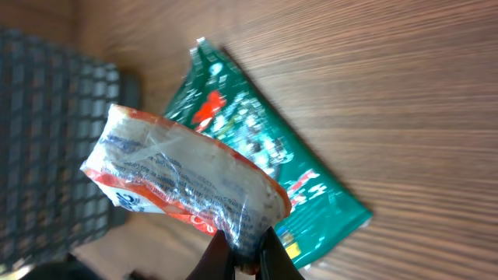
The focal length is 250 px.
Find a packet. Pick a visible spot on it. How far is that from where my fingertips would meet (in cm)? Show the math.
Where the fingertips would meet: at (245, 232), depth: about 9.5 cm
Packet: at (163, 169), depth: about 8.5 cm
Forward = object depth - fingertip depth = 8.5 - 9.5 = -1.0 cm
Right of the fingertips: about -2.8 cm
Down from the fingertips: about -2.5 cm
Distance = sqrt(forward^2 + right^2 + down^2) = sqrt((-1.0)^2 + (-2.8)^2 + (-2.5)^2) = 3.9 cm
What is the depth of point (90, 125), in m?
0.43
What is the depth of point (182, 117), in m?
0.38
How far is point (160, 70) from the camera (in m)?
0.45
